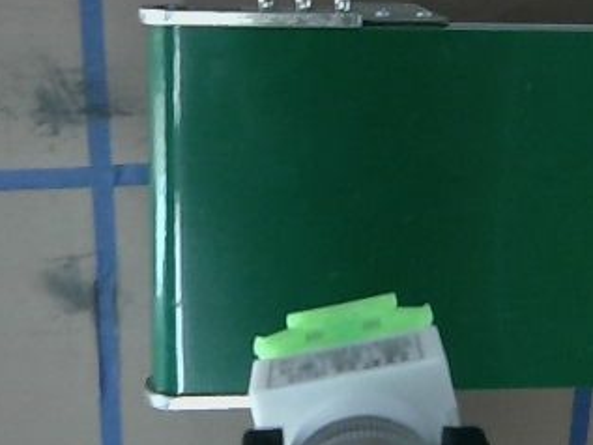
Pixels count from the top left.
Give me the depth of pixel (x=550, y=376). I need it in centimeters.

36.9 cm or so.

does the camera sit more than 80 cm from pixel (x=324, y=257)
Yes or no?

No.

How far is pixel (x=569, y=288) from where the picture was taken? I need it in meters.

0.358 m or so.

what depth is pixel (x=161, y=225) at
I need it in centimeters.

The depth is 33.9 cm.

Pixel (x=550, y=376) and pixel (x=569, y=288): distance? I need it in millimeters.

It's about 39 mm.

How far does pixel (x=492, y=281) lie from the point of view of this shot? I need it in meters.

Looks like 0.355 m.

